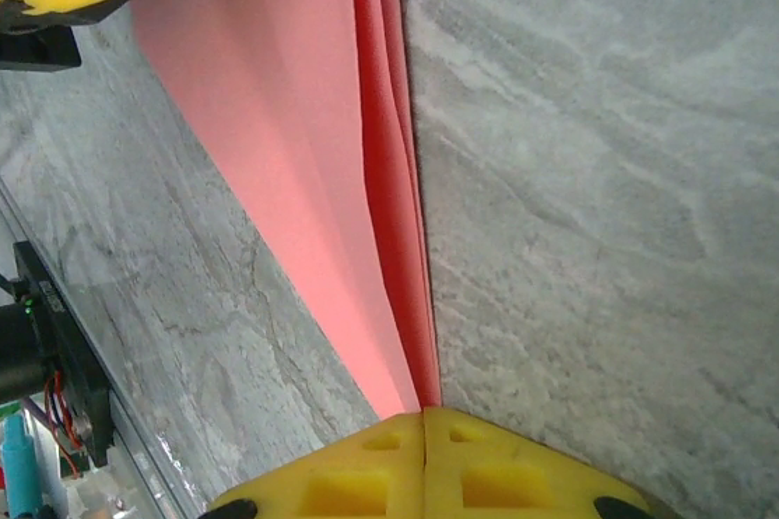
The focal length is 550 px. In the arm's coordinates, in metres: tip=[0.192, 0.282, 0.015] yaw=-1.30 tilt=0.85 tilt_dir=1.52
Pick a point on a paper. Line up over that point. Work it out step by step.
Paper: pixel (270, 37)
Where the gripper would land: (439, 432)
Error right in the picture ≈ -0.042 m
Error up in the picture ≈ 0.071 m
Picture right, in the arm's axes = (cos(yaw), sin(yaw)) = (cos(-1.30), sin(-1.30)) = (0.267, -0.964)
Picture up, in the arm's axes = (-sin(yaw), cos(yaw)) = (0.964, 0.267)
Move = error right × picture right + error up × picture up = -0.042 × (0.267, -0.964) + 0.071 × (0.964, 0.267) = (0.057, 0.059) m
New position = tip + move = (0.192, 0.282) + (0.057, 0.059) = (0.249, 0.341) m
Length of the move = √(0.057² + 0.059²) = 0.082 m
Lined up before the move (within 0.02 m)? 0.082 ≥ 0.02, so no
